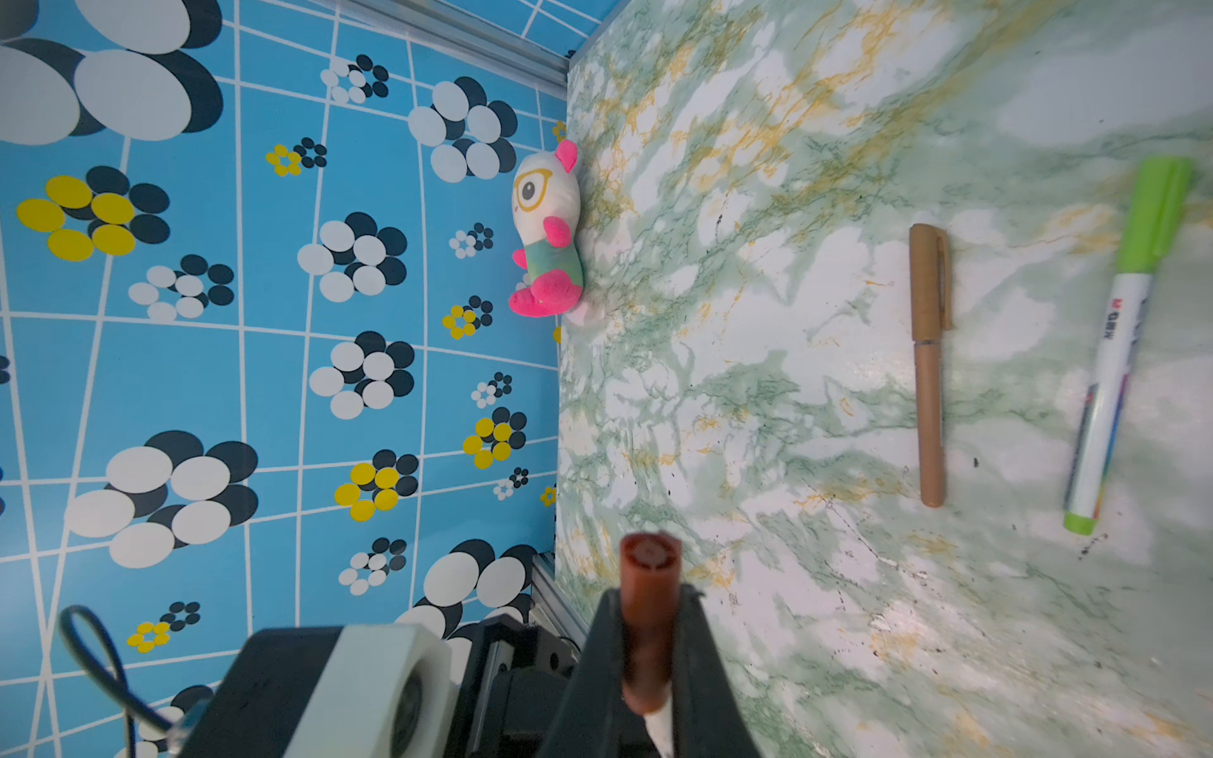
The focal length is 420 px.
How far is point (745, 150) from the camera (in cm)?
33.1
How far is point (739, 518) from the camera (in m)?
0.337
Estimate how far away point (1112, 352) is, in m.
0.166
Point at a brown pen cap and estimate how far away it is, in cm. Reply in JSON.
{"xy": [929, 238], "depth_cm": 21.8}
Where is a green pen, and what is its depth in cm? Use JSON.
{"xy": [1139, 238], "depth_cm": 16.0}
